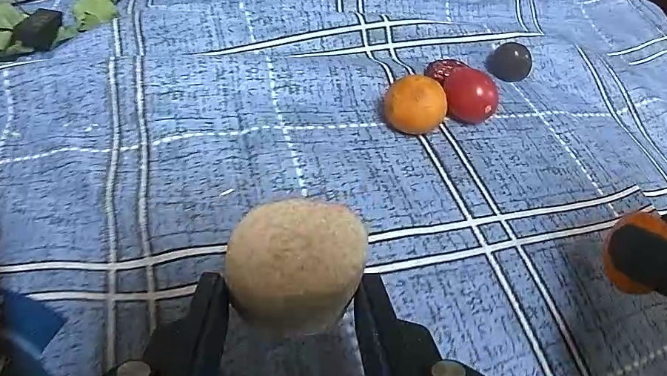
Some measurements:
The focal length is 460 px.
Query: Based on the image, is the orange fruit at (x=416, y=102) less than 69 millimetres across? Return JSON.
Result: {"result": true}
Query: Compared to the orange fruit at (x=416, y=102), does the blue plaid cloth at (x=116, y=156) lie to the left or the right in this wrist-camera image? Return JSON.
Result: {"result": "left"}
